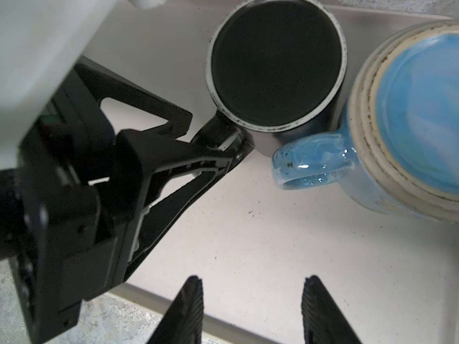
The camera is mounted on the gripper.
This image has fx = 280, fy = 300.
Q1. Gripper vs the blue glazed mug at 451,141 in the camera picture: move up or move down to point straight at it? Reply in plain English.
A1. Head up to aim at the blue glazed mug at 451,141.

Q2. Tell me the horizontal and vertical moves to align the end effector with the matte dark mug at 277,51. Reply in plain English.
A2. The offset is 0.016 m to the right and 0.057 m up.

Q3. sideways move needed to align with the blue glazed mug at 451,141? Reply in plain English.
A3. Probably 0.082 m to the right.

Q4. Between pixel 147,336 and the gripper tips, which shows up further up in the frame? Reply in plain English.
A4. The gripper tips are further up in the frame.

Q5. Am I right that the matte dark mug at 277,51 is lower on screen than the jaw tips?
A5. No.

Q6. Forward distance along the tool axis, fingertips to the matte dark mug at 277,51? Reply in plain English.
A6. The matte dark mug at 277,51 is 0.101 m ahead.

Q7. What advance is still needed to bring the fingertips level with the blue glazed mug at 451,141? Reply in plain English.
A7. 0.038 m forward.

